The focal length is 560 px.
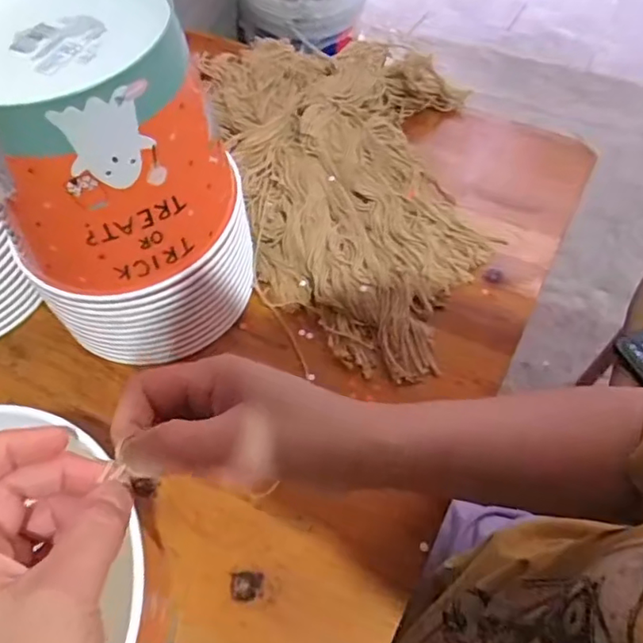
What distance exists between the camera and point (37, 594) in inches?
6.90

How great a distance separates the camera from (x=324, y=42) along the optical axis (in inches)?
52.48

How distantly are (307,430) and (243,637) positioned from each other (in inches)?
6.41

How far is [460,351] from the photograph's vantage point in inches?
16.51

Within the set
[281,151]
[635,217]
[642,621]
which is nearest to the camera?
[642,621]

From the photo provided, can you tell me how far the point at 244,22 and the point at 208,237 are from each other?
4.253ft

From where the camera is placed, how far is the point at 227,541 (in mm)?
356

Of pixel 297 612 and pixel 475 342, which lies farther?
pixel 475 342

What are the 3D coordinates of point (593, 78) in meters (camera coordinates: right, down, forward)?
(0.785, -0.710, 1.649)

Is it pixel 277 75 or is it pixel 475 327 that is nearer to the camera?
pixel 475 327

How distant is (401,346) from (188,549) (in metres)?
0.200

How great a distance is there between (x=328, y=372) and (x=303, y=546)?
120mm

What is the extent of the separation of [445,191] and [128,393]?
1.132 ft

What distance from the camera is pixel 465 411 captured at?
308mm

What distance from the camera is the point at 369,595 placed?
0.343 metres

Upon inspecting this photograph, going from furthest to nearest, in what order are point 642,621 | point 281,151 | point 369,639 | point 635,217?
point 635,217 > point 281,151 > point 369,639 > point 642,621

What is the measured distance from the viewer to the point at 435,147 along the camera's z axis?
0.519m

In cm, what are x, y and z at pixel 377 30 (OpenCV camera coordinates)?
(19.1, -100.0, 187.7)

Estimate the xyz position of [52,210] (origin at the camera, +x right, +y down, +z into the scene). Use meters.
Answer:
(-0.144, -0.060, 0.284)

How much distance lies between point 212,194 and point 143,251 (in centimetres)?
5.8

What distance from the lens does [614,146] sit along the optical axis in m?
1.361

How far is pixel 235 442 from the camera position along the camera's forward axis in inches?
9.43
